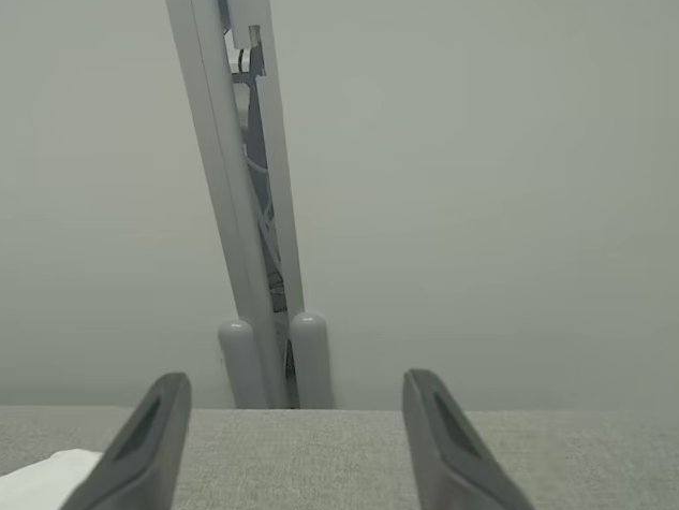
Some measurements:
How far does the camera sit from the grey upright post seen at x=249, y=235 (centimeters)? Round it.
I'd say 50 cm.
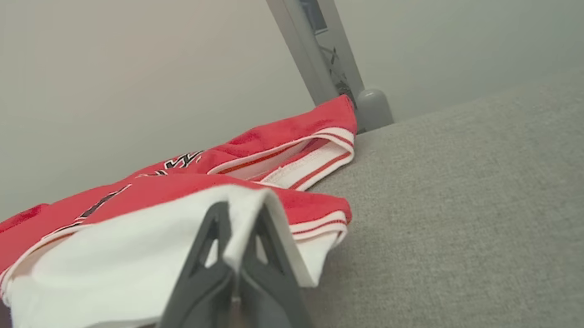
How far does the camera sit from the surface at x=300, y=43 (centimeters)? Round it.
I'd say 54 cm.
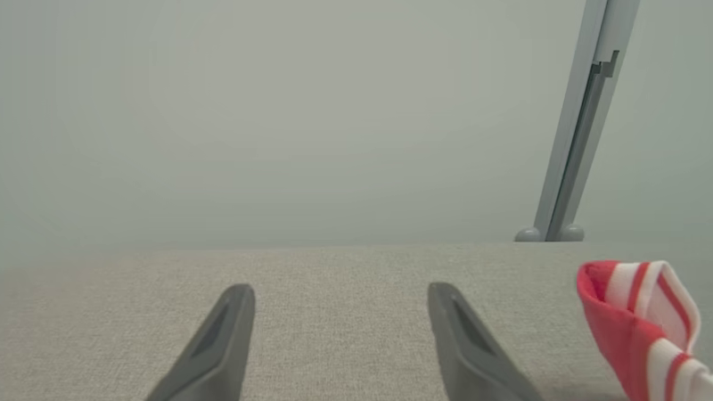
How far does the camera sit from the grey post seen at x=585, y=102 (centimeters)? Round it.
I'd say 66 cm.
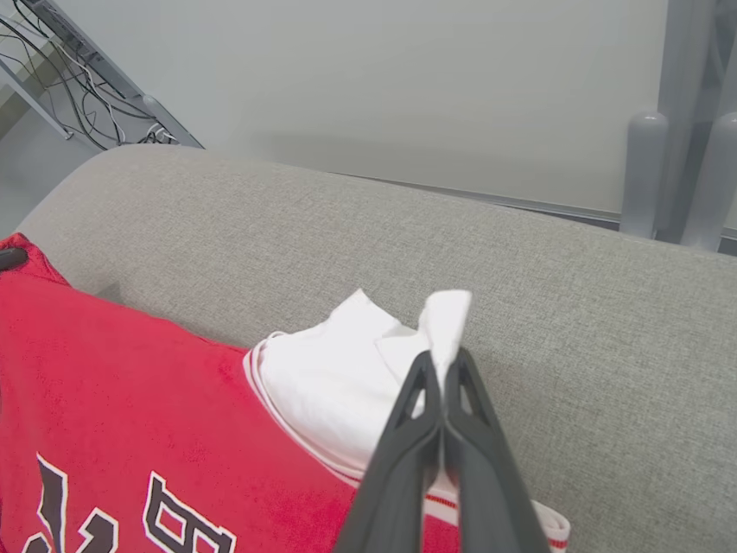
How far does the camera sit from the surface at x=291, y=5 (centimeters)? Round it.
I'd say 56 cm.
